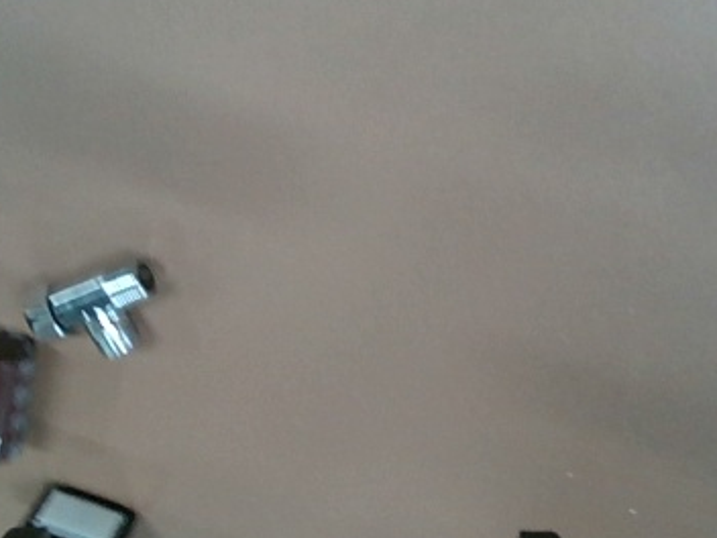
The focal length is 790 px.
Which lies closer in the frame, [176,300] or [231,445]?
[176,300]

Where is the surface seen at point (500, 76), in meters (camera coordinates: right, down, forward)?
(0.055, -0.075, 0.309)

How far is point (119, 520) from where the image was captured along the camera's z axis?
0.401m

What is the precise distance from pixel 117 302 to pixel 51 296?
1.36 inches

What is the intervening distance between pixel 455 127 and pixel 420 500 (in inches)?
7.21

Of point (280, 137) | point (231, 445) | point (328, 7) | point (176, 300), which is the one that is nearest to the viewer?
point (328, 7)

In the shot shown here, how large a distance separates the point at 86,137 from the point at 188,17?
7.0 cm

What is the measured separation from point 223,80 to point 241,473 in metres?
0.194

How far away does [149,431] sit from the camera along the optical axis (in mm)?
391

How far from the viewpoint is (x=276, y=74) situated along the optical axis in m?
0.318

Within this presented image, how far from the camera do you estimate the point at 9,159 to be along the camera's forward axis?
0.346 m

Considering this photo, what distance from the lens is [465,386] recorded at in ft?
1.182

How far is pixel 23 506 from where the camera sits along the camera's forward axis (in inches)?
16.53

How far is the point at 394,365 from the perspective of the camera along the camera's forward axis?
0.361 m

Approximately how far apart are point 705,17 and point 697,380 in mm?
151

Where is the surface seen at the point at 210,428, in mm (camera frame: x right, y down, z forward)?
(-73, 79, 386)

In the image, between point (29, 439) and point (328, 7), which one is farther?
point (29, 439)

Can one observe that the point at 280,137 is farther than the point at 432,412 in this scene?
No

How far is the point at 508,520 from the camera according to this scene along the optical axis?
15.14 inches

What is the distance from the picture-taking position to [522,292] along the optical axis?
0.340m

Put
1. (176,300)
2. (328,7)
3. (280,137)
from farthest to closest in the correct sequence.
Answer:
(176,300), (280,137), (328,7)

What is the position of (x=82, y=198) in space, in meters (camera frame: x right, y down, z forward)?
(-0.124, -0.031, 0.349)

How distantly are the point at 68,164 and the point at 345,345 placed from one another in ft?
0.483
